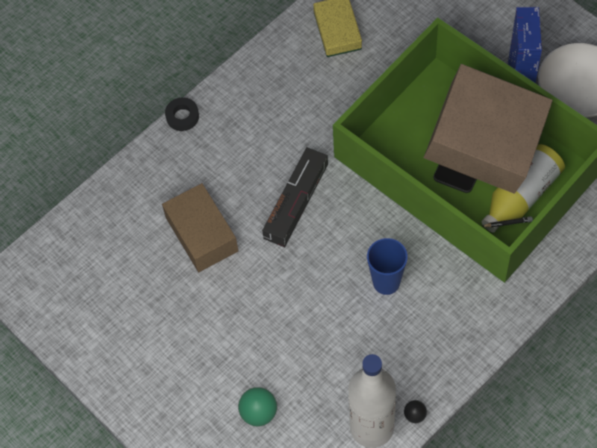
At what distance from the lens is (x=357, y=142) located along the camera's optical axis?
2.59 metres

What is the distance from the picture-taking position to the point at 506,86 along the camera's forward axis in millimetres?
2569

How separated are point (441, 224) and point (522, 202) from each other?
0.15 meters

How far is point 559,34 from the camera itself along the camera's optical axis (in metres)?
2.81

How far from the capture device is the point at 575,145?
2.67 m

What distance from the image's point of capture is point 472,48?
267.0 cm

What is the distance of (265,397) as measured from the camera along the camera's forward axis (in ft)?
8.02

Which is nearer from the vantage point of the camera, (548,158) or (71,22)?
(548,158)

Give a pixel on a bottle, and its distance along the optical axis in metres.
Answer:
[372, 404], 2.284 metres

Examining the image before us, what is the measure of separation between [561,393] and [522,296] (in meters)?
0.63

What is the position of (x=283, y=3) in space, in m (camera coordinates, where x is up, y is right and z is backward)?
(0.549, -0.036, -3.614)

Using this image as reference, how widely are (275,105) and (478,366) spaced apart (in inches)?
25.33

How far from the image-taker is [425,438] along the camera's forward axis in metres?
2.46

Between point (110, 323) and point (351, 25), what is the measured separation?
744 millimetres

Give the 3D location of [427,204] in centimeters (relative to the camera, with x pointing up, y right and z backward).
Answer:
(3.5, 22.9, -256.7)

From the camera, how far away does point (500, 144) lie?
8.292ft

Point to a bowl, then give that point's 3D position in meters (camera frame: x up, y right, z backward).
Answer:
[572,77], at (0.279, 0.522, -2.763)

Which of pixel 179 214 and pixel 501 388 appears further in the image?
pixel 501 388

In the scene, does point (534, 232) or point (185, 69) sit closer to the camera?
point (534, 232)
